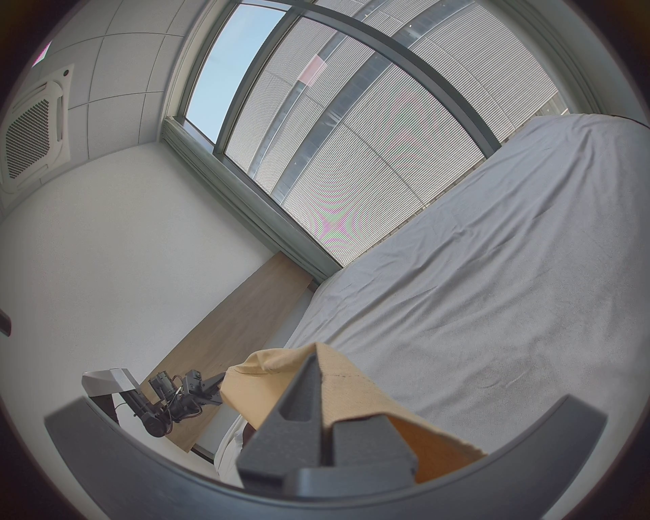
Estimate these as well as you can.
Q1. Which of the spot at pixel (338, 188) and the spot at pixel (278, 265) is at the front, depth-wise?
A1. That's the spot at pixel (338, 188).

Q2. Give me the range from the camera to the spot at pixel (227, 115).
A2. Close to 114.4 cm.

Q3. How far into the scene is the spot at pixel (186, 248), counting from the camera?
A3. I'd estimate 108.5 cm.

